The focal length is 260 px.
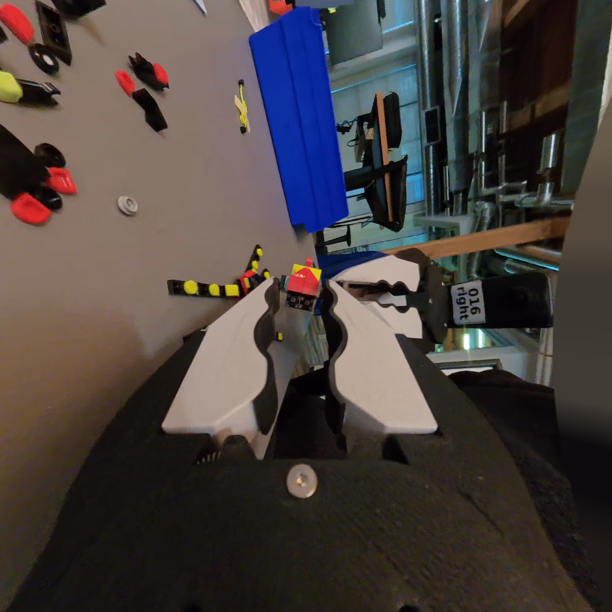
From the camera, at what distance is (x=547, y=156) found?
2310 millimetres

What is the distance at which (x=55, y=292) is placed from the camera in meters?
0.088

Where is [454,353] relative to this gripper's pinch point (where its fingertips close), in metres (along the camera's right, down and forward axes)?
(1.770, 0.579, 2.910)

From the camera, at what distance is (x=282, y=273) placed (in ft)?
1.172

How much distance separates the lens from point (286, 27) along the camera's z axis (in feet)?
1.151

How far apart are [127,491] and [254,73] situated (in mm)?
489

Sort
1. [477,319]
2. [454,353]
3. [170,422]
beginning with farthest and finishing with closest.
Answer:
1. [454,353]
2. [477,319]
3. [170,422]

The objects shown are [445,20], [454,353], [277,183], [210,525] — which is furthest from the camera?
[445,20]

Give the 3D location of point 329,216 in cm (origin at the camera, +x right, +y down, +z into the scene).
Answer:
(4.0, -15.1, 43.4)

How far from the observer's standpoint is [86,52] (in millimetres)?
112

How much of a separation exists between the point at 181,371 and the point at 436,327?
217 millimetres

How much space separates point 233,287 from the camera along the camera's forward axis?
7.38 inches

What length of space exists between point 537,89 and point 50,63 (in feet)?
15.467

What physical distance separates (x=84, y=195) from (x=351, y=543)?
0.140 m

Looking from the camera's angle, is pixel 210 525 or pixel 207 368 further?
pixel 207 368

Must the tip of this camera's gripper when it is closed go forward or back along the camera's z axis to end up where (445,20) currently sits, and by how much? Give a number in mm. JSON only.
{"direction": "forward", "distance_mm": 3776}

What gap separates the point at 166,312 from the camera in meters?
0.136

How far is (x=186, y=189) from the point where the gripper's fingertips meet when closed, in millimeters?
103

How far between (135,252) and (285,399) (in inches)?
9.62

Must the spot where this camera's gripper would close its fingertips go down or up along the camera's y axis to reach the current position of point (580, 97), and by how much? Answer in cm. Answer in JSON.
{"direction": "up", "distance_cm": 153.8}

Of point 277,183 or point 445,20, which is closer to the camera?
point 277,183

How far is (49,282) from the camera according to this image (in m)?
0.086

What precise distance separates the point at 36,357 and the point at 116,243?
0.179ft

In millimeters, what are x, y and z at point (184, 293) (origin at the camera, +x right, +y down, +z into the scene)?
(-70, -7, 148)

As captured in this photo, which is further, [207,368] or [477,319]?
[477,319]

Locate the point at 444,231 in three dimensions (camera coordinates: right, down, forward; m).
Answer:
(2.600, -1.397, 4.820)

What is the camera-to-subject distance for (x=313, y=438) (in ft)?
0.793
